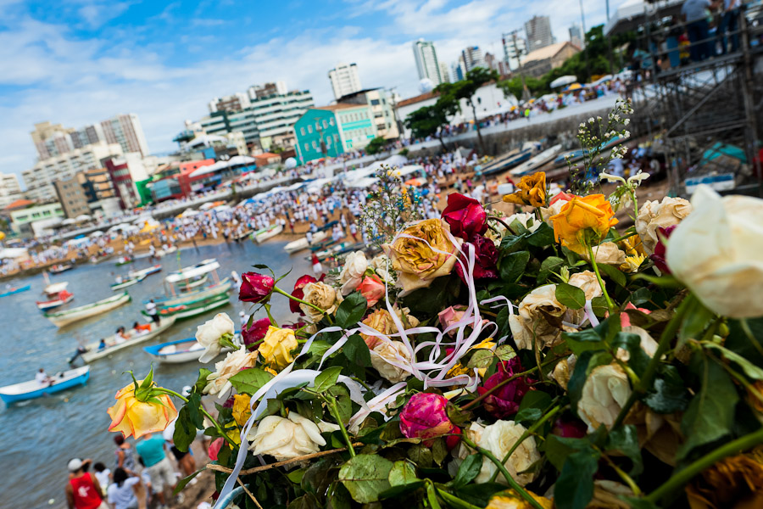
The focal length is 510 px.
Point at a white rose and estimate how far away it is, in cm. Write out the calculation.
Pixel: (285, 437)
Edge pixels: (247, 438), (337, 427)
Size in pixels = sqrt((337 - 247)^2 + (438 - 427)^2) = 91 px
True size ≈ 8.1 cm
Distance from the camera = focal length * true size / size in pixels = 510 * 8.1 / 91 = 45.4 cm
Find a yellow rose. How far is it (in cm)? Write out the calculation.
Pixel: (422, 254)
Edge pixels: (398, 284), (447, 223)
Size in pixels = sqrt((447 - 398)^2 + (284 - 223)^2) = 78 px
True size ≈ 8.1 cm
Distance from the camera = focal length * true size / size in pixels = 510 * 8.1 / 78 = 53.0 cm
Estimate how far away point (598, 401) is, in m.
0.34
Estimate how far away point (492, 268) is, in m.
0.58
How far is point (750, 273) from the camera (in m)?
0.24
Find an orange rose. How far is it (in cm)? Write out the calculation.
Pixel: (141, 412)
Edge pixels: (108, 414), (176, 410)
Size in pixels = sqrt((176 - 108)^2 + (414 - 410)^2) = 68 px
True size ≈ 6.6 cm
Distance from the camera = focal length * true size / size in pixels = 510 * 6.6 / 68 = 49.5 cm
